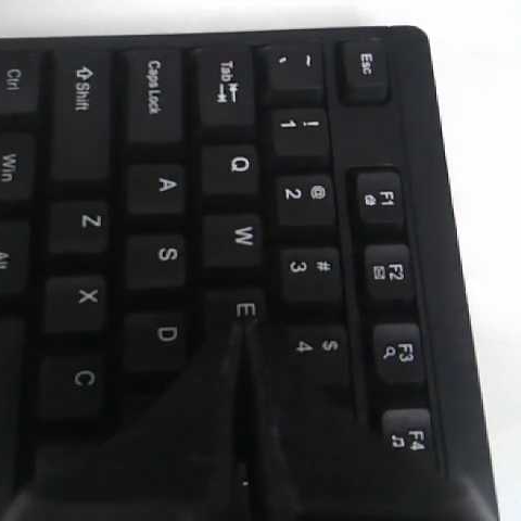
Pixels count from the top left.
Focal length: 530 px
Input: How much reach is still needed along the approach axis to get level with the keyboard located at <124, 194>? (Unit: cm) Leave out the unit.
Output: 3.4
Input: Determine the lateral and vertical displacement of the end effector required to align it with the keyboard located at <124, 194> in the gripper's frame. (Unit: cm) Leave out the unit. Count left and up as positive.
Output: 3.0, 3.6
